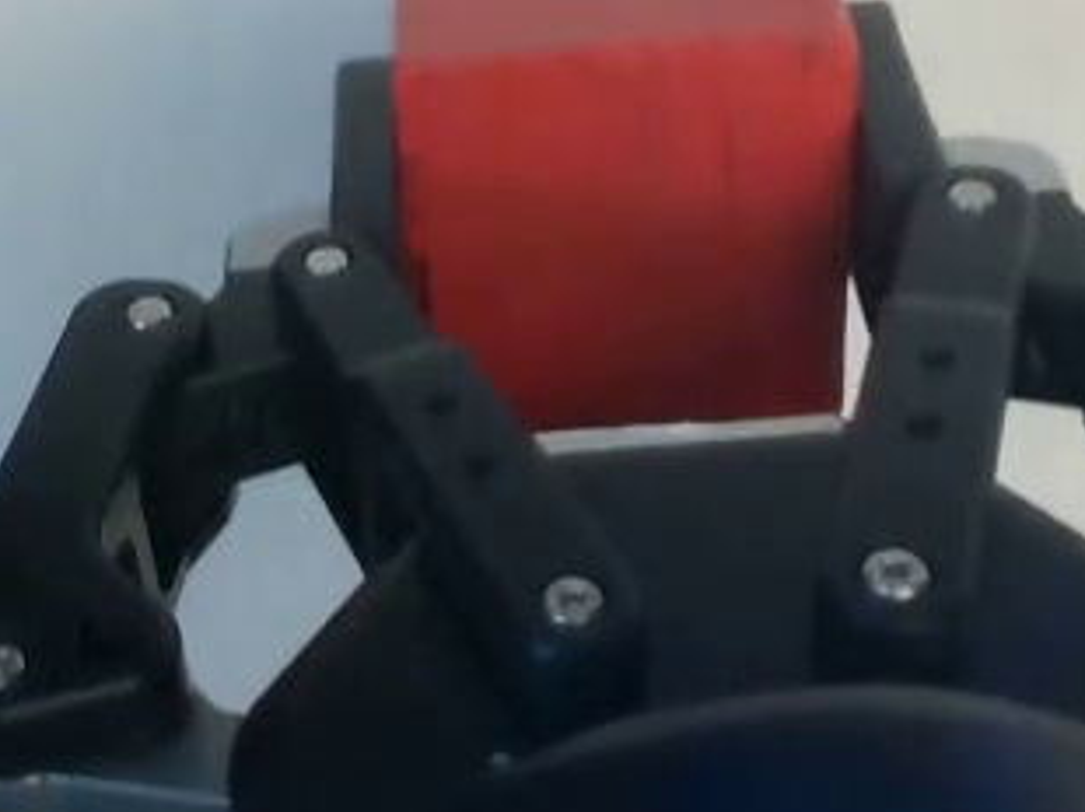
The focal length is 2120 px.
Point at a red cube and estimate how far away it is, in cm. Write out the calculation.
Location: (631, 141)
Opposite edges: (398, 165), (857, 151)
Span in the image = sqrt((857 - 398)**2 + (165 - 151)**2) = 459 px
Actual span ~ 4.1 cm
Distance from the camera = focal length * actual span / span in the image = 2120 * 4.1 / 459 = 18.9 cm
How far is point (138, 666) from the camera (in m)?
0.16
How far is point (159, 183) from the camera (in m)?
0.40
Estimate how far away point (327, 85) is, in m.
0.38
